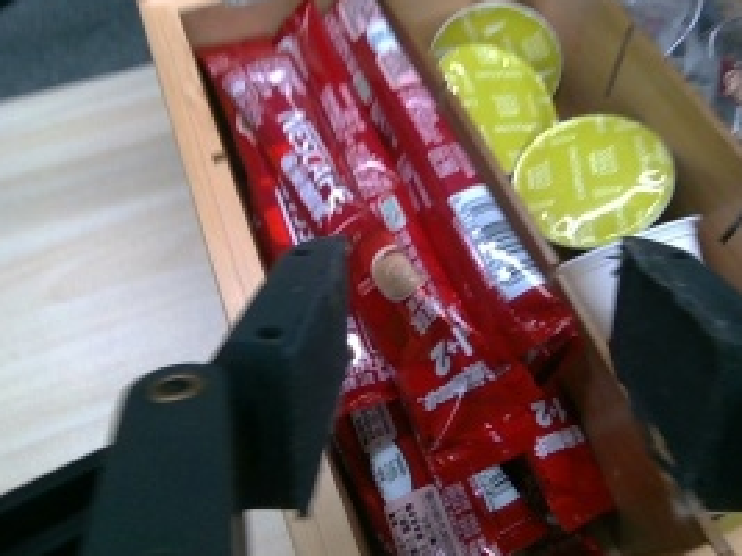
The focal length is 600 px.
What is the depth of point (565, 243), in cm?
19.6
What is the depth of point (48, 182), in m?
0.26
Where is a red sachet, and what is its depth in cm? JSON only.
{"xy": [484, 257], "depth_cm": 15.3}
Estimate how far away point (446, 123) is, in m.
0.18
